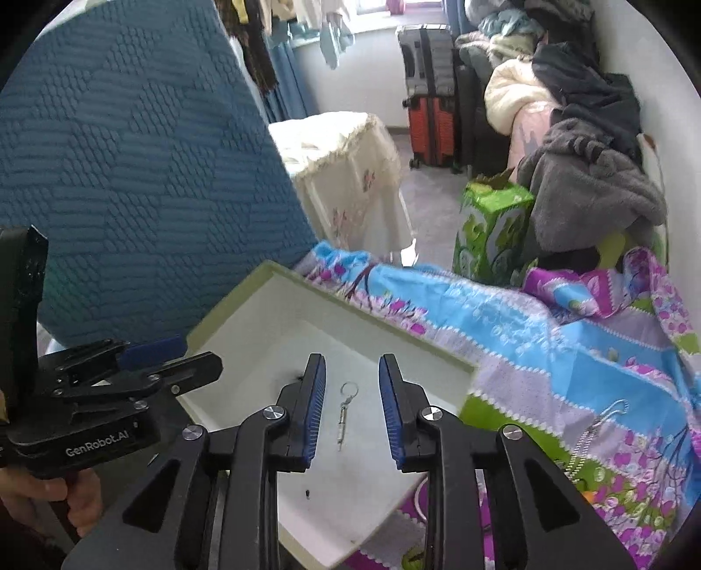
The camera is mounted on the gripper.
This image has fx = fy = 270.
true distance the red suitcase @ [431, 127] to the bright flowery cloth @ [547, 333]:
132.0 cm
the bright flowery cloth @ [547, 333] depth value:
25.2 cm
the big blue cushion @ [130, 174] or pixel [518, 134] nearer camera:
the big blue cushion @ [130, 174]
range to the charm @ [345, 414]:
26.7 cm
